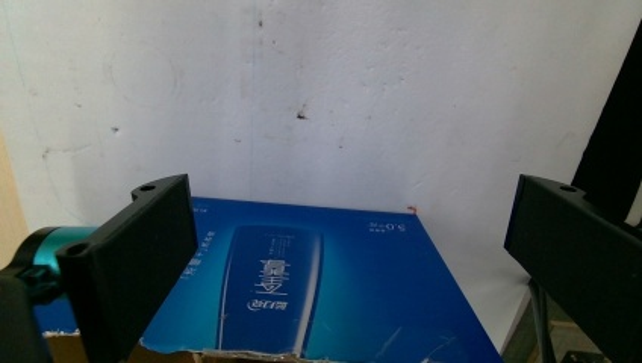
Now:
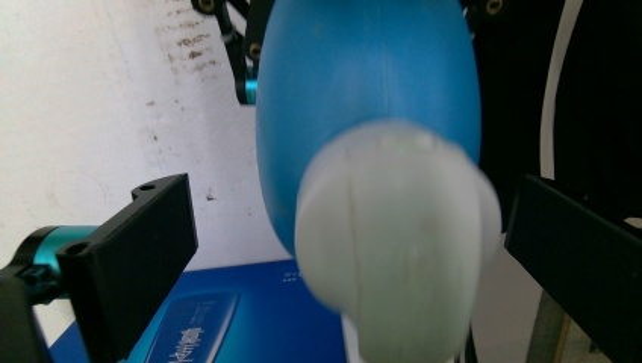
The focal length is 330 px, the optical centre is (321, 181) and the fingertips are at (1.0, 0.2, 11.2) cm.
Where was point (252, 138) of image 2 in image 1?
[374, 53]
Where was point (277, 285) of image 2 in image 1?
[364, 232]
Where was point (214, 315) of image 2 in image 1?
[297, 250]
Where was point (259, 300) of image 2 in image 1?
[346, 244]
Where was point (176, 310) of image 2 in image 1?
[245, 238]
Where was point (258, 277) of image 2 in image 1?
[338, 221]
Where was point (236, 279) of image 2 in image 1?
[312, 218]
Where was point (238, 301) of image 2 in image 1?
[323, 241]
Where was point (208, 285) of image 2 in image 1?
[280, 217]
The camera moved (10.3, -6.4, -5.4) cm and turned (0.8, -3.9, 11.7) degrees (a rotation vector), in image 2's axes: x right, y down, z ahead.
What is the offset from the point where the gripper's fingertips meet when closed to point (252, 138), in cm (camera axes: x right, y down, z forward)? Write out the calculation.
Same point in image 1: (374, 53)
Lens distortion: small
Corrected for the turn = (374, 53) rotated by (-0.8, 3.9, -11.7) degrees = (370, 47)
Parallax in x = 370 - 252 = 118 px
Pixels from centre = 370 - 321 = 49 px
Depth = (focal length · move right - pixels from centre · move ahead) / parallax = (330 · 10.3 - 49 · (-5.4)) / 118 = (3399 - (-264.6)) / 118 = 3663.6 / 118 = 31.0 cm
Right of the camera = (x - centre x) · depth / focal length = (252 - 321) · 31.0 / 330 = -6.5 cm
Down from the camera = (y - centre y) · depth / focal length = (138 - 181) · 31.0 / 330 = -4.0 cm
From the fingertips = (right, down, depth) - fingertips = (-6.5, -4.0, 31.0) - (1.0, 0.2, 11.2) = (-7.5, -4.2, 19.8) cm
Between the fingers? no
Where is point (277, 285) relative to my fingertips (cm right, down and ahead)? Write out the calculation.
Same point in image 1: (364, 232)
Lens distortion: small
Corrected for the turn = (364, 232) rotated by (-0.8, 3.9, -11.7) degrees = (397, 225)
Parallax in x = 397 - 277 = 120 px
Pixels from centre = 397 - 321 = 76 px
Depth = (focal length · move right - pixels from centre · move ahead) / parallax = (330 · 10.3 - 76 · (-5.4)) / 120 = (3399 - (-410.4)) / 120 = 3809.4 / 120 = 31.7 cm
Right of the camera = (x - centre x) · depth / focal length = (277 - 321) · 31.7 / 330 = -4.2 cm
Down from the camera = (y - centre y) · depth / focal length = (285 - 181) · 31.7 / 330 = 10.0 cm
From the fingertips = (right, down, depth) - fingertips = (-4.2, 10.0, 31.7) - (1.0, 0.2, 11.2) = (-5.2, 9.8, 20.5) cm
Between the fingers? no
